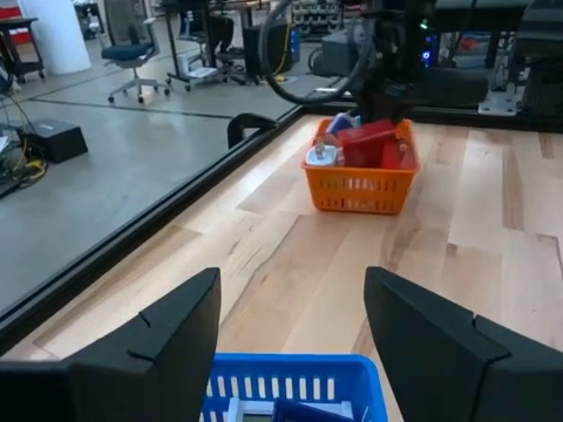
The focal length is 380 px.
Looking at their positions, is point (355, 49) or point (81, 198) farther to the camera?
point (81, 198)

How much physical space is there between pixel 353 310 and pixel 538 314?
13.0 centimetres

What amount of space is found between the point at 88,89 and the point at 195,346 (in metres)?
5.347

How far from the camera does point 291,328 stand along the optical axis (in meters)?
0.279

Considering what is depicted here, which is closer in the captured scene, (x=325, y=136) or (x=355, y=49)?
(x=355, y=49)

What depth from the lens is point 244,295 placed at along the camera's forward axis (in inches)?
12.23

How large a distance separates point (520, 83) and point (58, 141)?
300.8 cm

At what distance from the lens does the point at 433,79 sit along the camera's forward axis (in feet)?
1.146

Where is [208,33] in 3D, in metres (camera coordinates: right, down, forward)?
(-0.757, -1.822, 3.863)

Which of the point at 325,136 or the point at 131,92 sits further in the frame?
the point at 131,92

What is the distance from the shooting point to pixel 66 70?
504.0 centimetres

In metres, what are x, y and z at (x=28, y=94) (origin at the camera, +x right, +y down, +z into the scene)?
(-3.153, -1.455, 4.539)

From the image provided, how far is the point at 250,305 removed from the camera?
30.1cm

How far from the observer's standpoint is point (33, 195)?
92.86 inches

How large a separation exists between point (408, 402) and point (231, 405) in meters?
0.134

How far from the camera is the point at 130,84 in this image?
4.216 m

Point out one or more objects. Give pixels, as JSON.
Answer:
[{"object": "blue mesh basket", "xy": [286, 387]}]

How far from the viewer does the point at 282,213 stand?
0.416 meters
